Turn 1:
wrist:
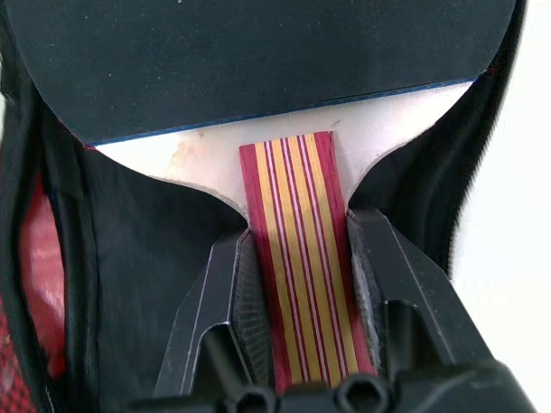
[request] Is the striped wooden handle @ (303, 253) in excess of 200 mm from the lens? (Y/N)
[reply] N
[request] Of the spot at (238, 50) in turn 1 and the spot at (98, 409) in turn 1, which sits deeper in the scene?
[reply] The spot at (98, 409) in turn 1
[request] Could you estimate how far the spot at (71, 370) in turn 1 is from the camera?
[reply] Around 117 mm
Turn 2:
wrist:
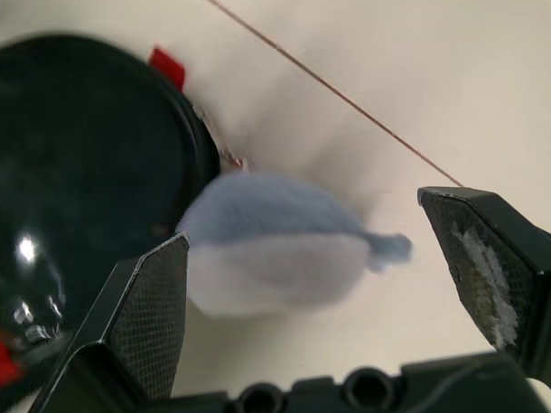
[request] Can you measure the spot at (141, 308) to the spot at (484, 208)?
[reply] Around 76 mm
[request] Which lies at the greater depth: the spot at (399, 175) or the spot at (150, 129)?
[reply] The spot at (399, 175)
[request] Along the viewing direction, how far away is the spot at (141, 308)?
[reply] Around 74 mm
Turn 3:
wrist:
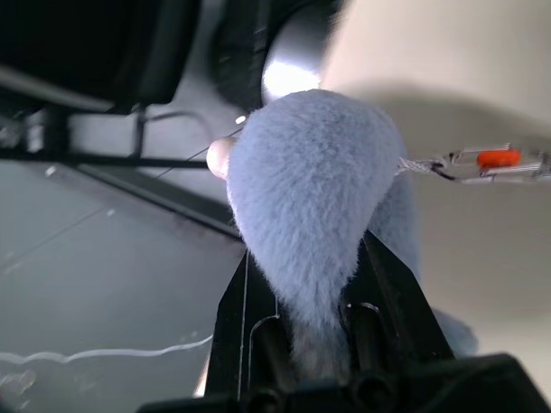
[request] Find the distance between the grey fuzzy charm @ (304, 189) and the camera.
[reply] Around 66 mm
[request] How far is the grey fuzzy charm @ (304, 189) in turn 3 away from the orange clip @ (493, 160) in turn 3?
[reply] Around 86 mm
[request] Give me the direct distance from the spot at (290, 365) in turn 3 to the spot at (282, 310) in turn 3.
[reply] Around 10 mm
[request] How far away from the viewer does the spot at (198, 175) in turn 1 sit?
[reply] Around 97 mm
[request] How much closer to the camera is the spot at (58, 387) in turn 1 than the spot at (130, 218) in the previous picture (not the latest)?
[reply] 79 mm
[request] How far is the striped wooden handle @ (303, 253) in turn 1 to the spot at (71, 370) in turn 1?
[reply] Around 91 mm
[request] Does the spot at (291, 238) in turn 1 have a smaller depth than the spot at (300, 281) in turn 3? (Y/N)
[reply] N
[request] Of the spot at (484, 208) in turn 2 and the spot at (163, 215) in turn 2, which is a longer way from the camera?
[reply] The spot at (163, 215) in turn 2
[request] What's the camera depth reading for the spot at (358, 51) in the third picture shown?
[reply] Around 125 mm
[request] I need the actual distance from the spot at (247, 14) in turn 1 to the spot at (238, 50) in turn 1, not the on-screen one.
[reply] Around 10 mm
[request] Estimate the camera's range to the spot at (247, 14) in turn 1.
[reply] Around 93 mm
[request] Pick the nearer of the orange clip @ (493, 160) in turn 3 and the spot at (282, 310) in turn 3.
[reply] The spot at (282, 310) in turn 3
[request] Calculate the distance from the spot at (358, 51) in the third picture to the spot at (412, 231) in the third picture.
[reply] Around 69 mm
